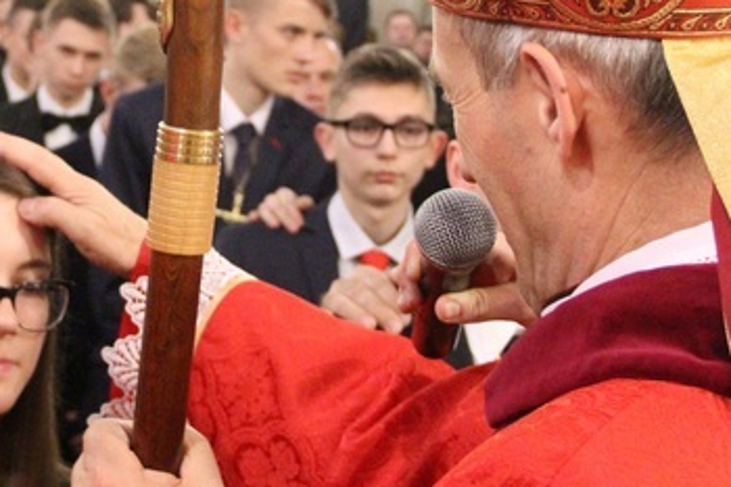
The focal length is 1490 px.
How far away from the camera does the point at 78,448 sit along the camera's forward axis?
343 cm

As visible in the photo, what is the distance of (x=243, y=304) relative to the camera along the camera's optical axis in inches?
87.6

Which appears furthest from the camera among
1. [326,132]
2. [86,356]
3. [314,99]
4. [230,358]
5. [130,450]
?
[314,99]

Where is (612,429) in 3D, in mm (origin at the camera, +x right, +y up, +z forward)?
(228, -172, 1434)

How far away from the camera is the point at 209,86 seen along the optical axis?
1617 millimetres

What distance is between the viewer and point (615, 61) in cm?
158

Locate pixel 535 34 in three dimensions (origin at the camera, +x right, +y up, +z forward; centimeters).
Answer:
(18, 22, 161)

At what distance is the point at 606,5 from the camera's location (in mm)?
1564

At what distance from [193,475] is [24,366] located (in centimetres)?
87

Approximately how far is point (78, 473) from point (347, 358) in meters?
0.51

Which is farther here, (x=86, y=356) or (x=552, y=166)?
(x=86, y=356)

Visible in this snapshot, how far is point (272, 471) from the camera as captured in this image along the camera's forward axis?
207 centimetres

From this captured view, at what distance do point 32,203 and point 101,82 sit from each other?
14.7ft

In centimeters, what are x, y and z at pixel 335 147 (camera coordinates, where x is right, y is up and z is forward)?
(-9, 29, 444)

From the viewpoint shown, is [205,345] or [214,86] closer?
[214,86]

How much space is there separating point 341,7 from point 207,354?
36.7 feet

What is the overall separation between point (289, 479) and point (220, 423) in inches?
5.6

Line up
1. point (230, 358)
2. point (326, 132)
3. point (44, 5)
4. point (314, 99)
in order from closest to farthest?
1. point (230, 358)
2. point (326, 132)
3. point (314, 99)
4. point (44, 5)

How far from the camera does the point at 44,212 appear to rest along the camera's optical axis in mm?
2446

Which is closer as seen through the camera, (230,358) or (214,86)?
(214,86)

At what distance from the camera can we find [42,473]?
261 cm

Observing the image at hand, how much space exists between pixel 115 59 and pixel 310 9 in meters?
1.43

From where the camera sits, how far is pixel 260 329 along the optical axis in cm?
219
